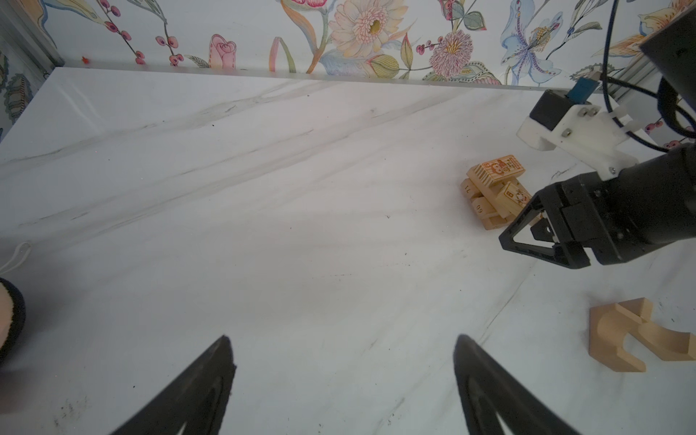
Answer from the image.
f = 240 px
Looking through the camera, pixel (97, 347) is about 22.4 cm away.
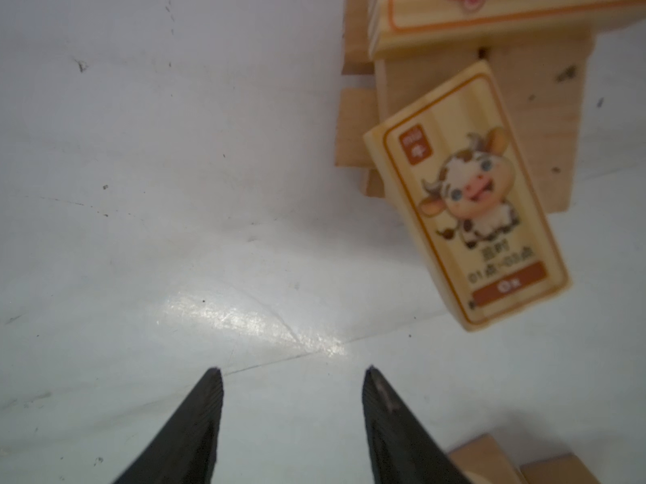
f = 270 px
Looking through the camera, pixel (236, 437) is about 17.0 cm away.
